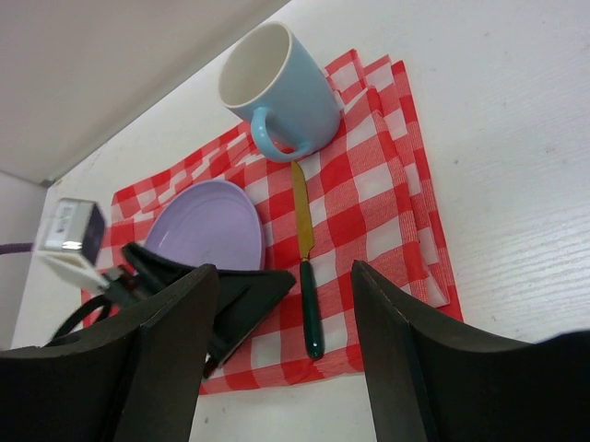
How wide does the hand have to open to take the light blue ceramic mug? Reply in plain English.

The span of the light blue ceramic mug from edge to edge is 0.077m.

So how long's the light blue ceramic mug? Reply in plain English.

From one end to the other, the light blue ceramic mug is roughly 0.118m.

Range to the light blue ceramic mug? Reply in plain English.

The estimated depth of the light blue ceramic mug from the camera is 0.274m.

